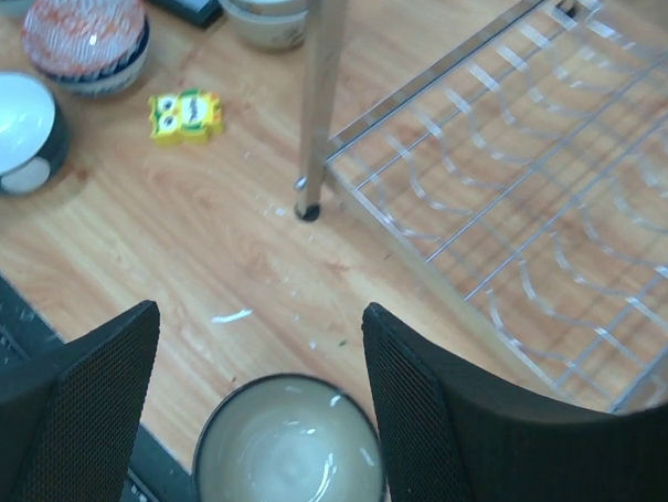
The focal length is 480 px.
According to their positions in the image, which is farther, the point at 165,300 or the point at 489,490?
the point at 165,300

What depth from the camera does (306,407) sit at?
13.30 inches

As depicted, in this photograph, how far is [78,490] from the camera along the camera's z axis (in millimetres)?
85

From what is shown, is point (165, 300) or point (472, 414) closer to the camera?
point (472, 414)

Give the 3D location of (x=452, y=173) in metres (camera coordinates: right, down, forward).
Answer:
(0.111, -0.074, 0.469)

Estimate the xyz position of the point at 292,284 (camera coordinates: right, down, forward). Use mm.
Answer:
(-38, 29, 413)

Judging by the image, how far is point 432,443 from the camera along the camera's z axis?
0.084 metres

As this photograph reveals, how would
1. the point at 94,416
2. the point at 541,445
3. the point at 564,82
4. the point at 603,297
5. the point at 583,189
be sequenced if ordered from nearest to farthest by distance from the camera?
1. the point at 541,445
2. the point at 94,416
3. the point at 603,297
4. the point at 583,189
5. the point at 564,82

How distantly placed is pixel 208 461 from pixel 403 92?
32.4 centimetres

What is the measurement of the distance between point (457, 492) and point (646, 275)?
0.449 meters

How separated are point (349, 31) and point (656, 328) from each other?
0.409 metres

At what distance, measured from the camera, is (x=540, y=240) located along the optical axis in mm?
449

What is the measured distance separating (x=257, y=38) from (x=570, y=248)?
35.6 cm

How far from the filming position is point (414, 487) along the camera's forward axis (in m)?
0.094

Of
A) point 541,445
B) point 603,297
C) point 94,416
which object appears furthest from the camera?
point 603,297

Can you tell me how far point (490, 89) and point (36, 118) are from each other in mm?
447

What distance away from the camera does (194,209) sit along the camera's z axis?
43.1cm

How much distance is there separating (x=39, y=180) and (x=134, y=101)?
13.3cm

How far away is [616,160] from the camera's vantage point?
19.22 inches

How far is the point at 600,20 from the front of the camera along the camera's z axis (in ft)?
1.829

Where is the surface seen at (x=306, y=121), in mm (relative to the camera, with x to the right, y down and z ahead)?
(-18, -82, 301)

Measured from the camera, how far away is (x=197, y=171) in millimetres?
447

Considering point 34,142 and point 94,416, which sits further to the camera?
point 34,142
